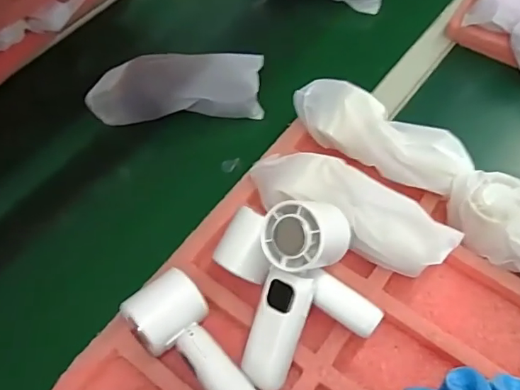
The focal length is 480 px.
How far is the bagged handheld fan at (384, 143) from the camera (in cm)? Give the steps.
Endpoints: (297, 90), (466, 173)
True size ≈ 18.8 cm
Size in the image = sqrt((466 - 297)^2 + (173 - 90)^2) = 188 px
Depth = focal length * true size / size in the image = 480 * 18.8 / 188 = 48.0 cm
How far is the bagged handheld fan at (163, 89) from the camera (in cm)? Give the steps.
Endpoints: (88, 91), (259, 84)
True size ≈ 20.3 cm
Size in the image = sqrt((259 - 88)^2 + (91 - 84)^2) = 171 px
Depth = focal length * true size / size in the image = 480 * 20.3 / 171 = 57.0 cm
